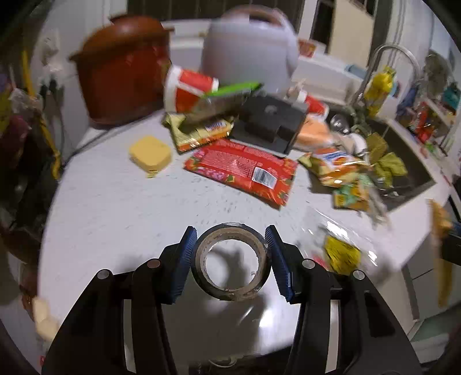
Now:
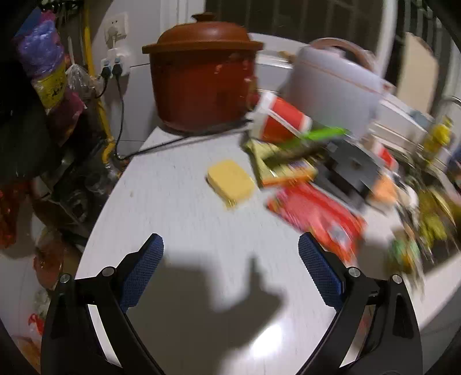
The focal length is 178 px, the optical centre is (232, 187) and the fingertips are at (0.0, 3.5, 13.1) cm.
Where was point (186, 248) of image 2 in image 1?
[116, 221]
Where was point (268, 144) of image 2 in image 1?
[184, 114]
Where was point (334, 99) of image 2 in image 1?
[244, 59]
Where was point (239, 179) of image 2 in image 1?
[157, 149]
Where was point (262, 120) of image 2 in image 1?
[172, 93]
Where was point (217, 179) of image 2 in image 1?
[137, 153]
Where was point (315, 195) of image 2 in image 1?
[233, 147]
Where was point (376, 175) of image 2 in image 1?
[301, 120]
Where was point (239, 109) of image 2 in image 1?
[156, 91]
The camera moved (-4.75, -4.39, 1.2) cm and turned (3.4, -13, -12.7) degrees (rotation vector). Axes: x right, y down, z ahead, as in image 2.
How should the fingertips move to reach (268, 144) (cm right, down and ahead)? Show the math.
In image 1: (184, 114)
Lens distortion: too large to triangulate
Depth ≈ 27.7 cm
Right of the camera ≈ 5.9 cm
Down from the camera ≈ -7.0 cm
From the fingertips = (right, down, depth) - fingertips = (5.9, -7.0, 27.7) - (0.0, 3.5, 13.1) = (5.9, -10.5, 14.6) cm
Is that point where the fingertips would close? no
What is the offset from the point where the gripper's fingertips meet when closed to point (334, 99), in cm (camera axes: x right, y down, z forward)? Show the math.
In image 1: (244, 59)
Lens distortion: too large to triangulate
Depth ≈ 23.1 cm
Right of the camera ≈ 17.0 cm
Down from the camera ≈ -14.6 cm
From the fingertips = (right, down, depth) - fingertips = (17.0, -14.6, 23.1) - (0.0, 3.5, 13.1) = (17.0, -18.1, 10.0) cm
Is that point where the fingertips would close? no
